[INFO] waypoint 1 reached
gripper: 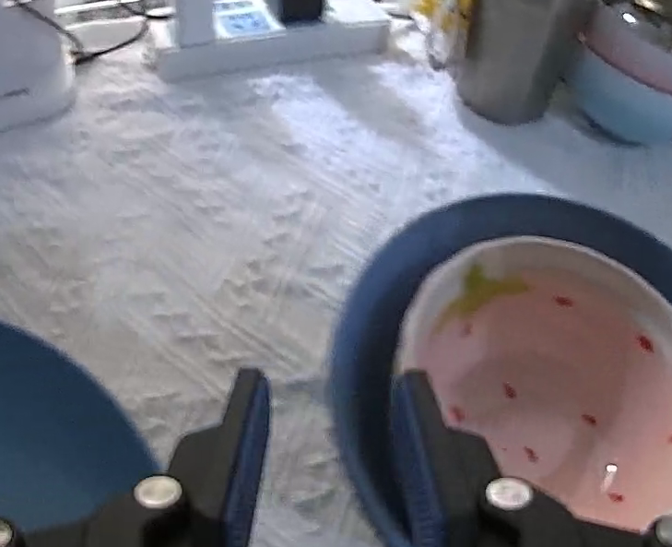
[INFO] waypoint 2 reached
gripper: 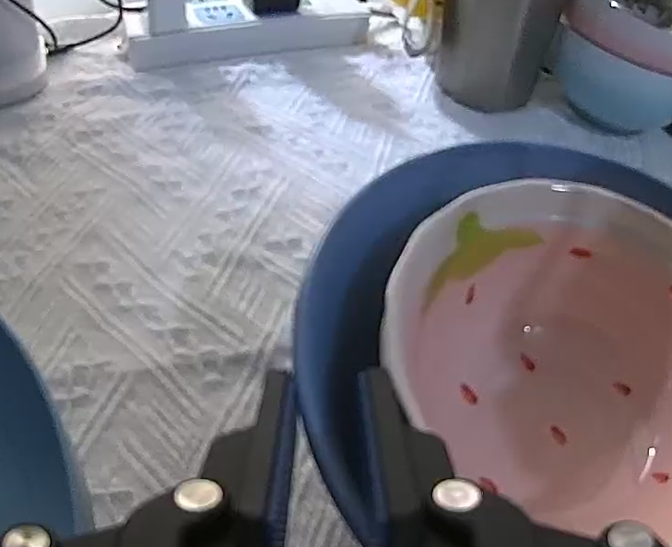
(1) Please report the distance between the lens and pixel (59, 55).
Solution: Its depth is about 0.362 m.
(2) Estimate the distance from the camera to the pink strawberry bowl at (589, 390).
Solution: Looks like 0.170 m.
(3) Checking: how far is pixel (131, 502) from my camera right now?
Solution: Approximately 0.172 m.
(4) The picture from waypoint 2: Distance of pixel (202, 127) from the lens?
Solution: 0.318 m from the camera.
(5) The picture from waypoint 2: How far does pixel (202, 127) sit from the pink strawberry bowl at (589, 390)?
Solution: Around 0.252 m.
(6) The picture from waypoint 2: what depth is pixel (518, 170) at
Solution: Pixel (518, 170) sits about 0.187 m away.
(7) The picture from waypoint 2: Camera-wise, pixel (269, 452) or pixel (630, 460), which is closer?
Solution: Pretty sure it's pixel (269, 452).
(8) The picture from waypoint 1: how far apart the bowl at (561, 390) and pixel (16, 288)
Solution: About 0.254 m apart.
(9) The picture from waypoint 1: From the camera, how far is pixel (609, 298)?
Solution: It's 0.195 m away.
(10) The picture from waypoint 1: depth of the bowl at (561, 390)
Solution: It's about 0.206 m away.
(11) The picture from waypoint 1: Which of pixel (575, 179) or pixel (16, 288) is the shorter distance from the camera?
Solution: Should be pixel (16, 288).
